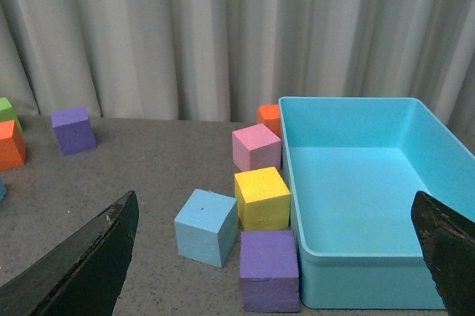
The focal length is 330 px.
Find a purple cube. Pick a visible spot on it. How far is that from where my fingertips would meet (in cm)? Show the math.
Where the fingertips would meet: at (267, 200), depth ~ 10.0 cm
Purple cube: at (269, 263), depth ~ 33.2 cm
Forward = object depth - fingertip depth = 33.2 - 10.0 = 23.2 cm
Right of the fingertips ~ 2.0 cm
Down from the fingertips ~ 11.6 cm
Distance = sqrt(forward**2 + right**2 + down**2) = sqrt(23.2**2 + 2.0**2 + 11.6**2) = 26.0 cm
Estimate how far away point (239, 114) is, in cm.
74.2
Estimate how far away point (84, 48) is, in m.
0.648
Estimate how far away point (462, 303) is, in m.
0.080
